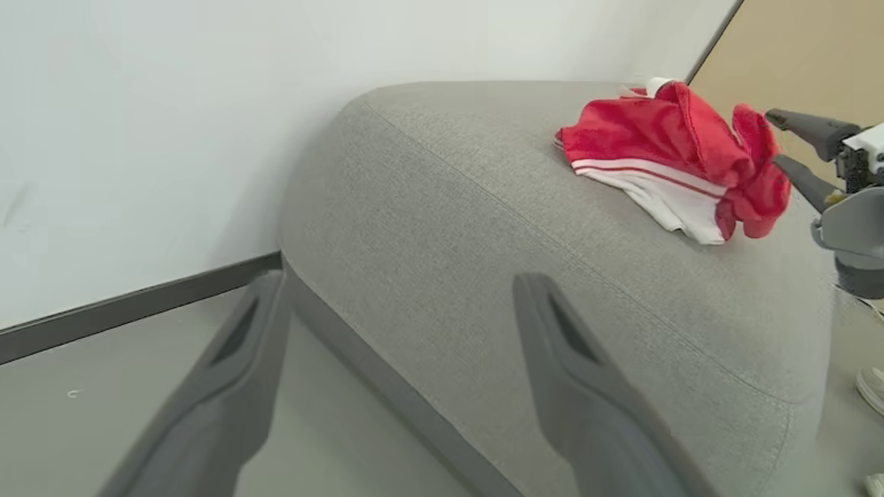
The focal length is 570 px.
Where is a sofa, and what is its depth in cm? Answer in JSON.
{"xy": [476, 211], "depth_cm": 51.7}
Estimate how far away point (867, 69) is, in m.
1.532
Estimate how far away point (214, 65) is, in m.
0.528
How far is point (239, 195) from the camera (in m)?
0.667
